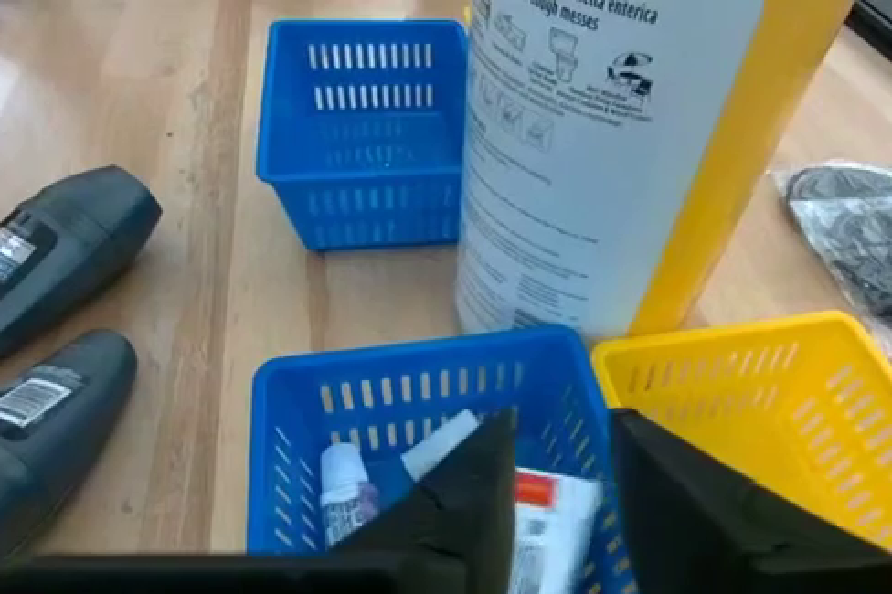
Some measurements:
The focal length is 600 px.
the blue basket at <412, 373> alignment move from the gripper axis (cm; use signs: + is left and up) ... [+4.3, -3.2]
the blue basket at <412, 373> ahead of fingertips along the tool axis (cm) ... 9.7
